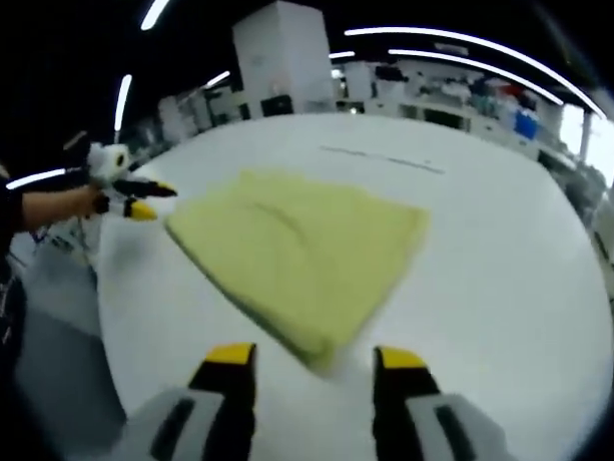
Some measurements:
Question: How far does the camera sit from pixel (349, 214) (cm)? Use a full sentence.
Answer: The camera sees pixel (349, 214) at a depth of 25.4 centimetres.

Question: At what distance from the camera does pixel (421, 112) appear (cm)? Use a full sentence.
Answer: The depth of pixel (421, 112) is 241.9 centimetres.

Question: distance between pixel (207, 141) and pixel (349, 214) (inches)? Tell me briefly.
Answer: Straight-line distance, pixel (207, 141) to pixel (349, 214): 43.8 inches.

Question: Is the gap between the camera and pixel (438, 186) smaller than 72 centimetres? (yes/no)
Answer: Yes.

